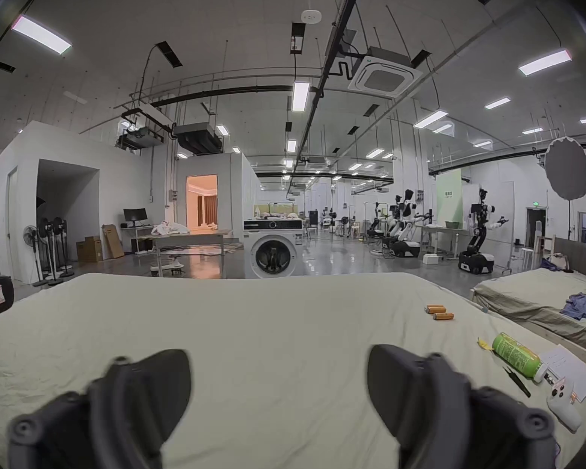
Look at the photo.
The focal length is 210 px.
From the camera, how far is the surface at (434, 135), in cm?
around 775.5 cm
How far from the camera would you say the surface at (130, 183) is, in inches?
around 202.2 in
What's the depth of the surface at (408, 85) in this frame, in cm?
around 287.4 cm
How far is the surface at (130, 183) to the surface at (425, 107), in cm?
around 1057.6 cm
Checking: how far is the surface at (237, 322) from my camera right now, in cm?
around 57.5 cm
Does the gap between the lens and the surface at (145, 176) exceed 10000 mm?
no
